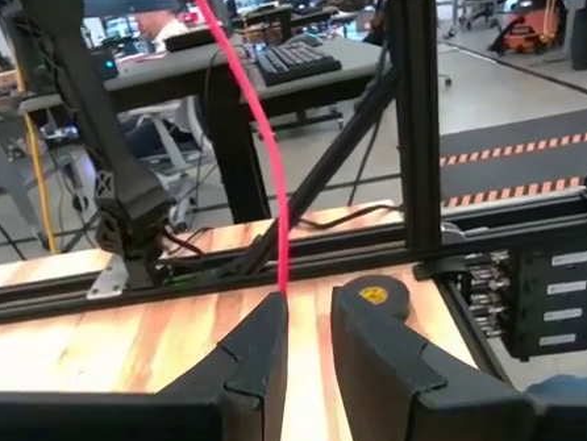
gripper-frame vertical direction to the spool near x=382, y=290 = down
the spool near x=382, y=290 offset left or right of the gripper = 0.11 m right
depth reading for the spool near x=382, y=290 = 0.47 m
